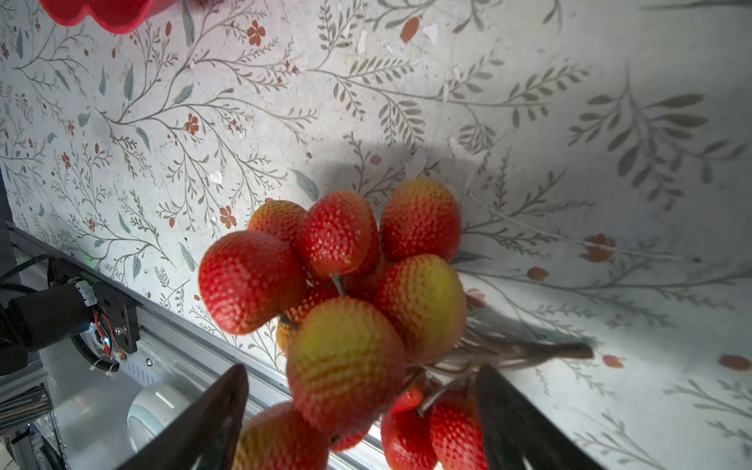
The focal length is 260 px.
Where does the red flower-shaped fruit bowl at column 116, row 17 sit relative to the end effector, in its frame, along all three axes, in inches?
To get to the red flower-shaped fruit bowl: 5.5 inches to the left, 4.8 inches up and 5.0 inches forward.
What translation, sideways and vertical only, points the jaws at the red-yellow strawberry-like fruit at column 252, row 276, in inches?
Shift it 1.4 inches to the left and 1.3 inches up.
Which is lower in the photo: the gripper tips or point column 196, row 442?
Point column 196, row 442 is lower in the photo.
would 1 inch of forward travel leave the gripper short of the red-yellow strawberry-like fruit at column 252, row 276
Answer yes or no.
No.
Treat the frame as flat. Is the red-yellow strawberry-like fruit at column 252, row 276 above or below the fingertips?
The red-yellow strawberry-like fruit at column 252, row 276 appears above the fingertips in the frame.
